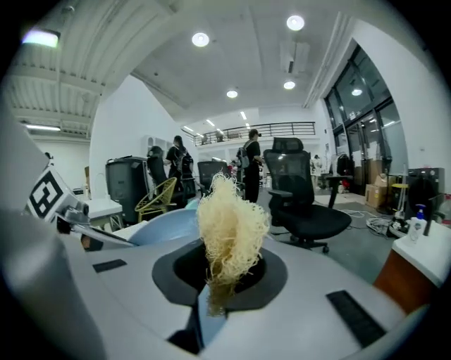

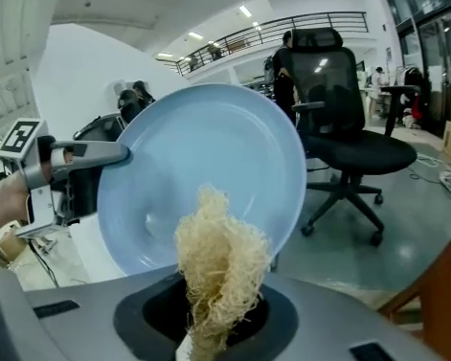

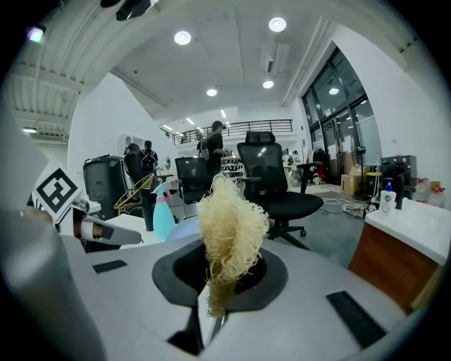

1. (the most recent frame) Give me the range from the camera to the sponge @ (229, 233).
around 0.07 m
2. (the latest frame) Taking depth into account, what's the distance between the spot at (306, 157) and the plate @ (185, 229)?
around 5.32 m
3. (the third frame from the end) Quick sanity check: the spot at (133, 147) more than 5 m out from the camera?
no
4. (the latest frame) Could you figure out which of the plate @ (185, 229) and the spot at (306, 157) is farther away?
the spot at (306, 157)
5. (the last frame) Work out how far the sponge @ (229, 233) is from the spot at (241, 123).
around 6.27 m
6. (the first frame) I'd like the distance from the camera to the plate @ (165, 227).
around 0.14 m
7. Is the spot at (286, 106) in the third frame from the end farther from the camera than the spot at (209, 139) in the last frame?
yes
